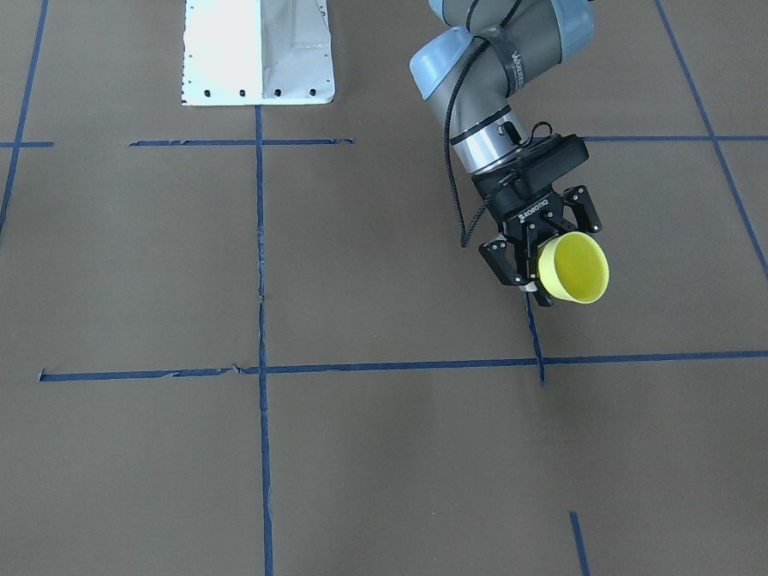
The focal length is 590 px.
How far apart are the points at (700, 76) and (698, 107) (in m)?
0.082
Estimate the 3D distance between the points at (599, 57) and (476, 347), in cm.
66.4
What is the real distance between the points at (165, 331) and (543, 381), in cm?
54.4
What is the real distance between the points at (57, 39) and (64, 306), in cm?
53.4
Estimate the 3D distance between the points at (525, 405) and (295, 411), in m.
0.325
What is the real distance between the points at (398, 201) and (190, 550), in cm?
60.1
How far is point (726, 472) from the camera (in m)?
0.807
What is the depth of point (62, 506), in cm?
75.1
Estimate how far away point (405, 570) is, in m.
0.737
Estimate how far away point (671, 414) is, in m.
0.837
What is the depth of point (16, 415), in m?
0.794
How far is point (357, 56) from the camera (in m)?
1.085
